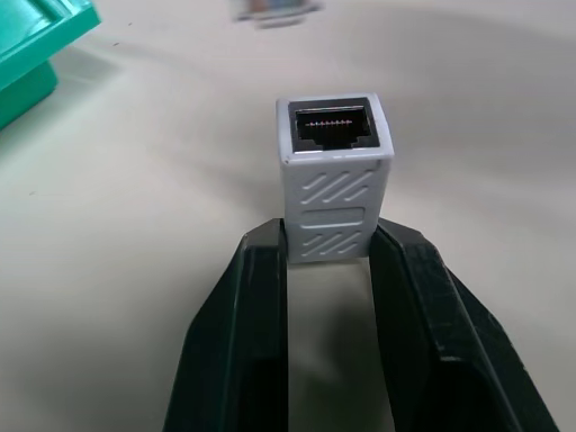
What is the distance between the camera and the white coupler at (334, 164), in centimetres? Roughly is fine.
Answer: about 8 cm
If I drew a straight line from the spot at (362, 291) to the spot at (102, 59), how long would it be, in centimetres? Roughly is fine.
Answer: about 16 cm
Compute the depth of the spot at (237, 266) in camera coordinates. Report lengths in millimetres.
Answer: about 80 mm
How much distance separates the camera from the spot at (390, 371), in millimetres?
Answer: about 78 mm
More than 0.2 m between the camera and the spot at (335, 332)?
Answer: no
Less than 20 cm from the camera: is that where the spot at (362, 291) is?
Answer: yes
